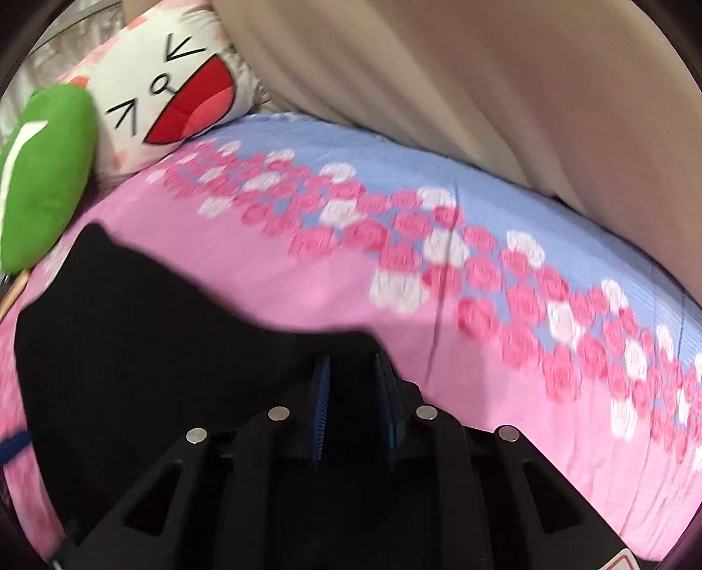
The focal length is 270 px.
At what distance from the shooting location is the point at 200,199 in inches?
9.43

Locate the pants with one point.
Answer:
[132,329]

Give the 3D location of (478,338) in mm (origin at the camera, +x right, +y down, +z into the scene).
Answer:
(68, 23, 137)

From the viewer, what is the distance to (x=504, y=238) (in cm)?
18.3

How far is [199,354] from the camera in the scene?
0.397 ft

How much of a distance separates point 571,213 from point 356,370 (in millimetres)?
254

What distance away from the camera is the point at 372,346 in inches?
5.03

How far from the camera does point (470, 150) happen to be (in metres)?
0.218

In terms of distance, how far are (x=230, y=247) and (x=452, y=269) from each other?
0.160 meters

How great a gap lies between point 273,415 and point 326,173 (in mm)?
229

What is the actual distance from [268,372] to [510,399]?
0.120 meters

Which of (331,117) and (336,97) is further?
(331,117)

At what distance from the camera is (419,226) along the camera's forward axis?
0.191 m

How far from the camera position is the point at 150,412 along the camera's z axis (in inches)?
3.88

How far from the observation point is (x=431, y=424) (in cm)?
7.3

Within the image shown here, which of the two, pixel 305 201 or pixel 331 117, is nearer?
pixel 305 201

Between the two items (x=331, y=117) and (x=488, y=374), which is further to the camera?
(x=331, y=117)

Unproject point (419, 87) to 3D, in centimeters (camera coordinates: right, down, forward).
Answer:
(5.9, -18.4, 18.3)
